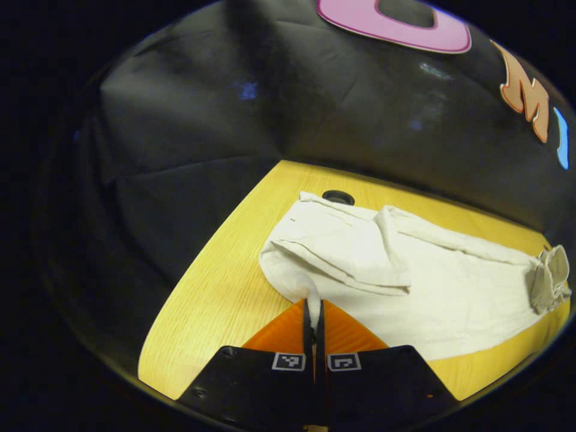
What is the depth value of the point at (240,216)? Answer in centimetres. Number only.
27.8

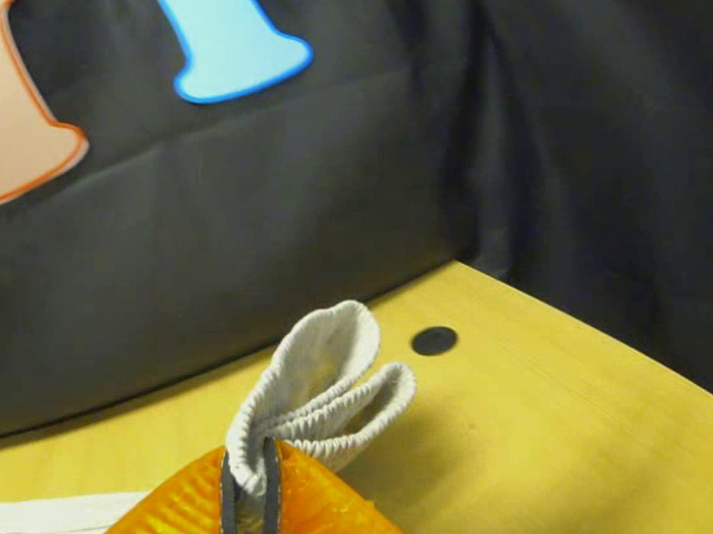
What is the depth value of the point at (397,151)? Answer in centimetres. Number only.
51.5

